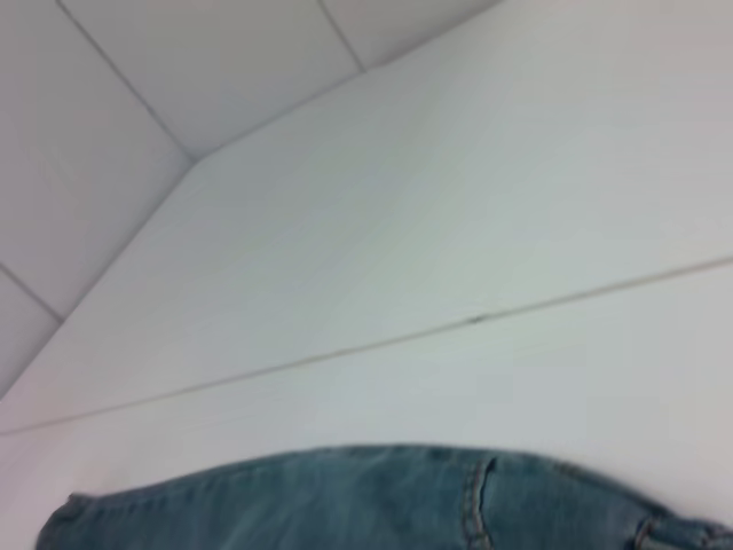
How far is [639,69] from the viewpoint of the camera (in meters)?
0.535

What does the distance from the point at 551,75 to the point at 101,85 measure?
2.475 feet

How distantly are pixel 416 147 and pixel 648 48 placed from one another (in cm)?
23.2

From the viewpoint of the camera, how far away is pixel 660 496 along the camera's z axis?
27.4 cm

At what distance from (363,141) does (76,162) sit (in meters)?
0.484

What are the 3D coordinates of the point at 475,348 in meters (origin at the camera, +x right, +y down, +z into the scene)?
(0.060, 0.042, 0.406)

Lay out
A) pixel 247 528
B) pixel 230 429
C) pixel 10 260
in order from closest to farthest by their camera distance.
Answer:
pixel 247 528, pixel 230 429, pixel 10 260

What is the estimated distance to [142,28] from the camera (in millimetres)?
1016

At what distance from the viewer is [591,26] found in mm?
652

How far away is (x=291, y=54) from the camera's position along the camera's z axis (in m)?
0.973

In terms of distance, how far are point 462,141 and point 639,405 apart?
1.231 feet

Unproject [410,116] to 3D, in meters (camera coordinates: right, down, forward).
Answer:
(0.041, -0.178, 0.772)

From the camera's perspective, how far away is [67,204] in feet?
3.310

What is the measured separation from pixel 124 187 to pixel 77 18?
25.3cm

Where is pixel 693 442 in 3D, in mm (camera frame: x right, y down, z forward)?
(129, 67, 282)

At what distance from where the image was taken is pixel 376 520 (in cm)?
34.0

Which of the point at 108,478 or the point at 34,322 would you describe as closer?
the point at 108,478

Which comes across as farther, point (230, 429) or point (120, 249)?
point (120, 249)

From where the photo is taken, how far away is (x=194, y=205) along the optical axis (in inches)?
41.45

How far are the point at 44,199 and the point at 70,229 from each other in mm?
54

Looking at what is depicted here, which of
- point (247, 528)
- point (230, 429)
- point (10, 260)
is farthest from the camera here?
point (10, 260)

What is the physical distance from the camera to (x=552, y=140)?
1.758ft
